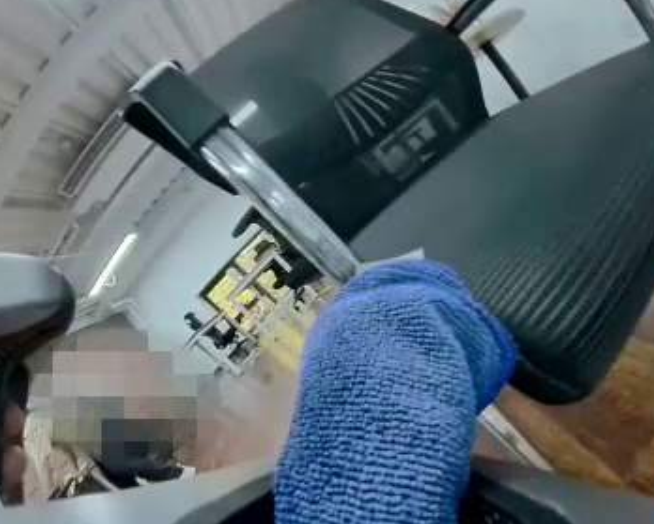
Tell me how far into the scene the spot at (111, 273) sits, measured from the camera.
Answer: 430.8 centimetres
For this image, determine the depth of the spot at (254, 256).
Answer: 525.9 centimetres
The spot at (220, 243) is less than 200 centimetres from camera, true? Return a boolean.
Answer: False
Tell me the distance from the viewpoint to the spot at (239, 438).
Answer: 156.5 centimetres
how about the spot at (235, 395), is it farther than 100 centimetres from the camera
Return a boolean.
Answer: True
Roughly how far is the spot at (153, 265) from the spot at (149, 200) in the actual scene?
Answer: 127.2 centimetres
